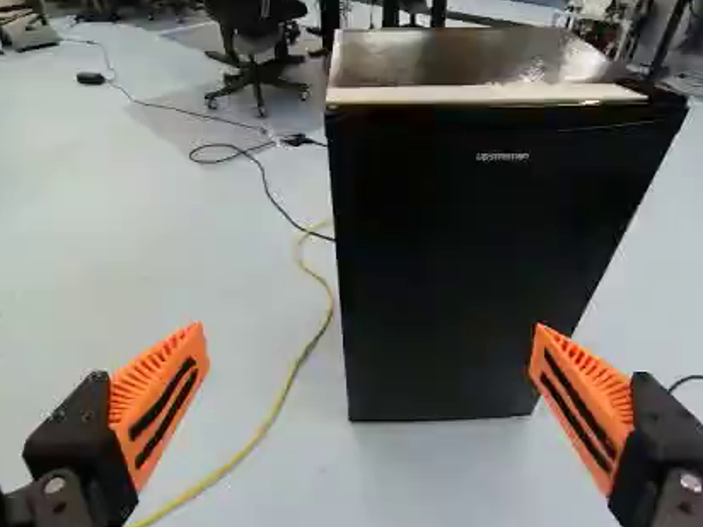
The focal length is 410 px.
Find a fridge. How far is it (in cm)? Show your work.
Pixel: (490, 249)
Edge pixels: (336, 226), (632, 218)
Apparent size = √((632 - 336)² + (226 - 218)²) = 296 px
True size ≈ 44.6 cm
Depth = focal length × true size / apparent size = 410 × 44.6 / 296 = 61.8 cm
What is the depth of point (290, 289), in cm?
133.7
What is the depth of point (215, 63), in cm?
322.6
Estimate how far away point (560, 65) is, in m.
0.63
